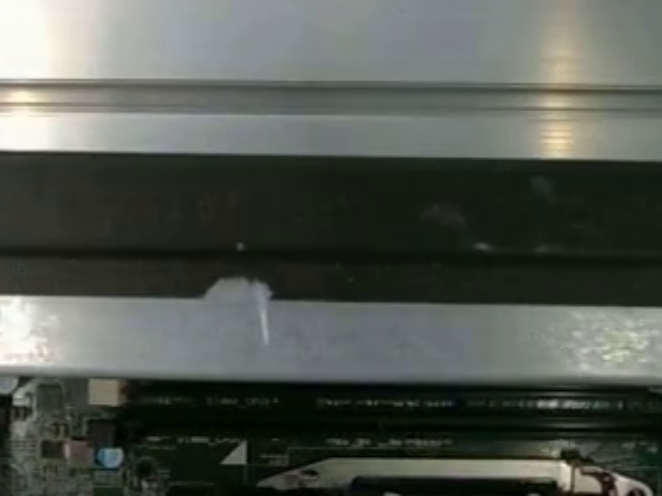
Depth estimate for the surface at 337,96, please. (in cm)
25.0

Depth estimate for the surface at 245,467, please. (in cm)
21.9

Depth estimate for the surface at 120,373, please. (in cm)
6.9

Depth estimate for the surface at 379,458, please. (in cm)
22.2

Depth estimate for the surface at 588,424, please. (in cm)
22.8

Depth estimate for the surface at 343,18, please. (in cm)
24.9

